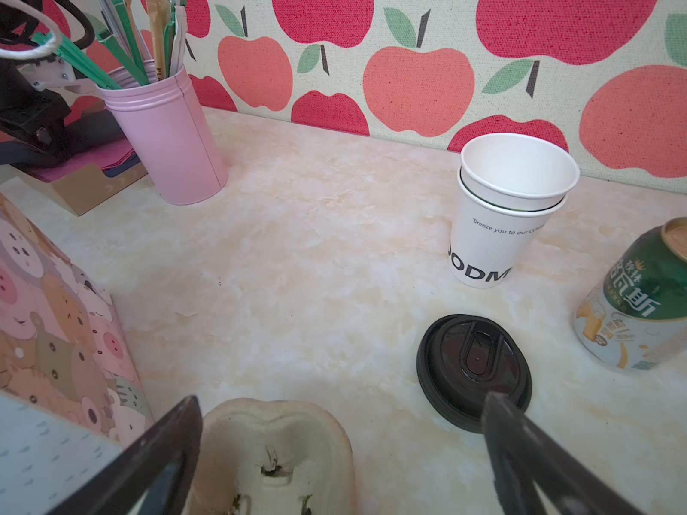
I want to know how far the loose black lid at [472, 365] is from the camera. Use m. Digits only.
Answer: 0.237
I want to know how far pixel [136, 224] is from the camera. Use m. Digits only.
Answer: 0.413
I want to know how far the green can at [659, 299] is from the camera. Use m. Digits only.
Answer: 0.198
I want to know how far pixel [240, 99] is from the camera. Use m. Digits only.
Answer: 0.650
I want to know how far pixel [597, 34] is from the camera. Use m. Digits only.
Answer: 0.351
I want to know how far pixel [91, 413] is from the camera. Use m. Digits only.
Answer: 0.174
